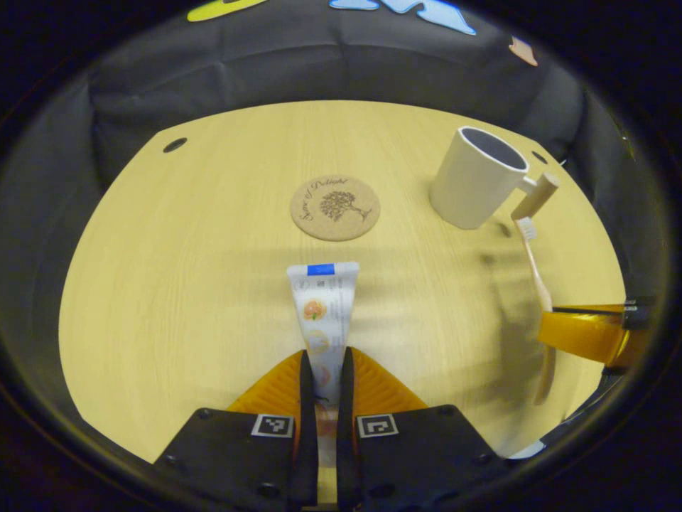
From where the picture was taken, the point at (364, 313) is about 17.1 cm away.
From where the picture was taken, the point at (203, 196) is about 23.2 cm away.
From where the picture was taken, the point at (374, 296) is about 17.9 cm away.
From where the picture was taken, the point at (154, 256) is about 18.6 cm away.
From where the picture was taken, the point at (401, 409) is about 7.4 cm away.
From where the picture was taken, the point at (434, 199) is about 23.2 cm away.
